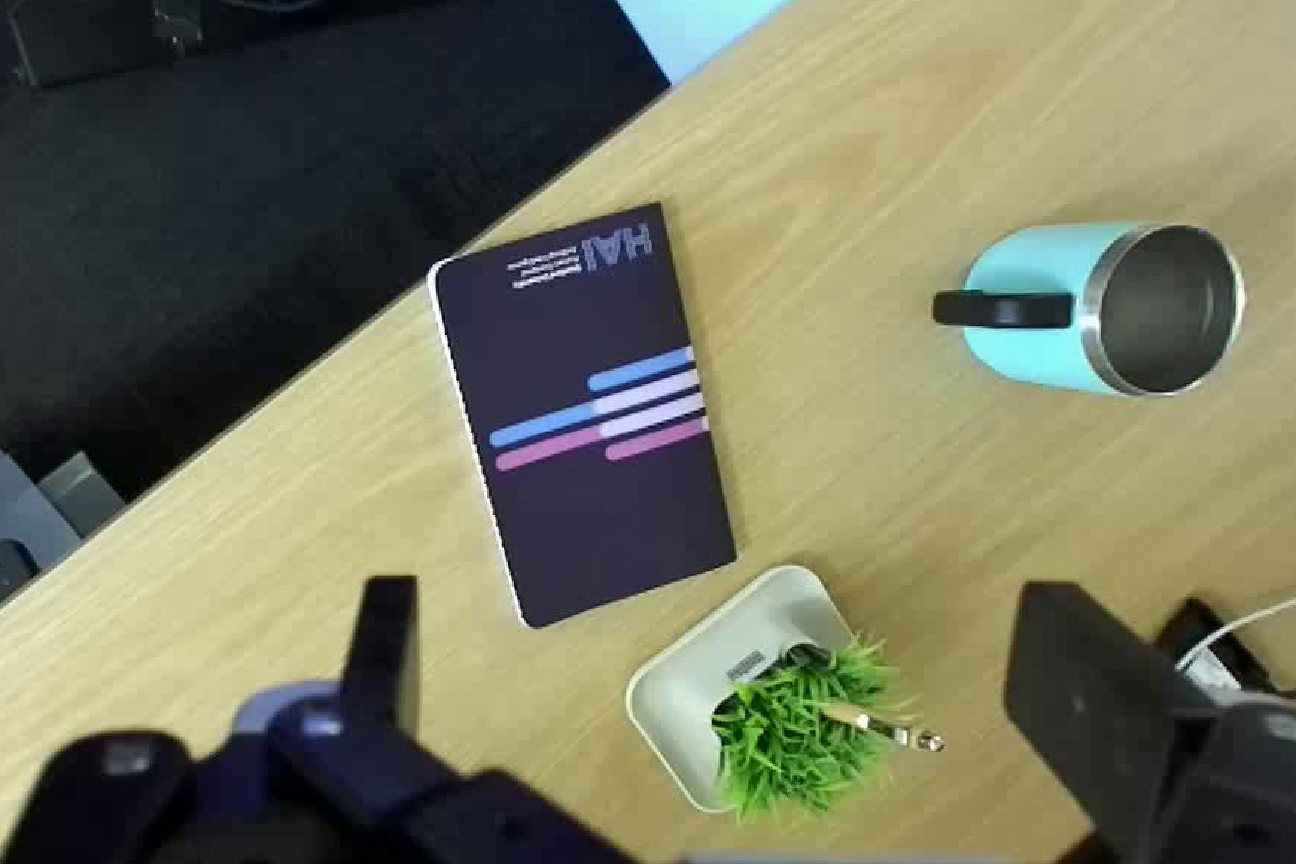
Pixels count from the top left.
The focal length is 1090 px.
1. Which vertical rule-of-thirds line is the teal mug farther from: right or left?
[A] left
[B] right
A
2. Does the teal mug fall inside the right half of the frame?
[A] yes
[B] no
A
